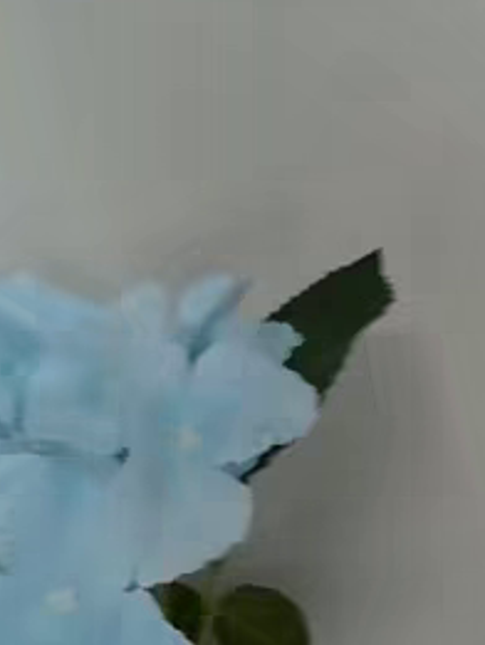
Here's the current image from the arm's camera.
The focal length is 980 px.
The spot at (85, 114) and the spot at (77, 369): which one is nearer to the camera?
The spot at (77, 369)
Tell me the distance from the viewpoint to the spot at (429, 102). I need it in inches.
Roughly 15 in
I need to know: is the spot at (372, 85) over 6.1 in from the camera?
Yes
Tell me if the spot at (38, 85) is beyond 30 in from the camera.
No
